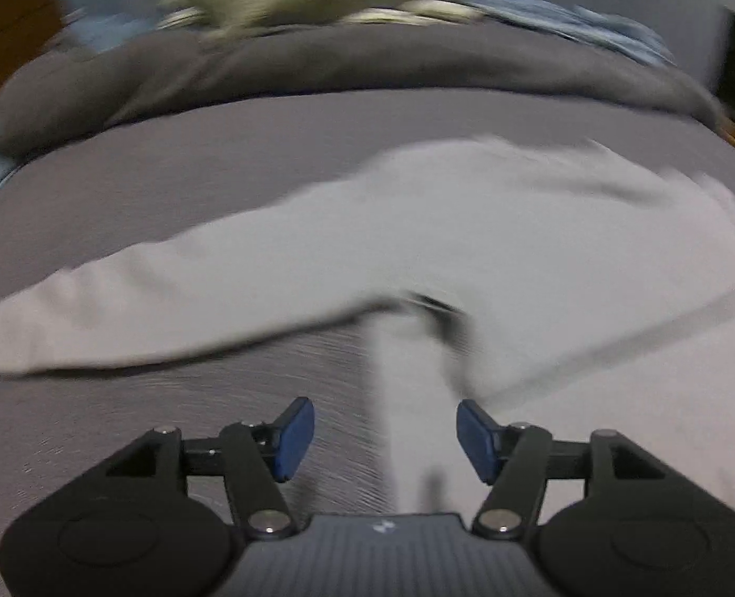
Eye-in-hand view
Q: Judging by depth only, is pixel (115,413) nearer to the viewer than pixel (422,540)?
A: no
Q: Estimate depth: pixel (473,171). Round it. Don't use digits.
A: forty-five centimetres
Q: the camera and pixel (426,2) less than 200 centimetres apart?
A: yes
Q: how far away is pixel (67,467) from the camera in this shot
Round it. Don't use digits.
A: twenty-two centimetres
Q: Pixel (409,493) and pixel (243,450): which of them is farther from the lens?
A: pixel (409,493)
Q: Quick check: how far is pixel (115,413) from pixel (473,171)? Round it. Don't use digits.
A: forty-five centimetres
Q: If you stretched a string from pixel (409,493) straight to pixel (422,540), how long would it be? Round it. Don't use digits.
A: eighteen centimetres
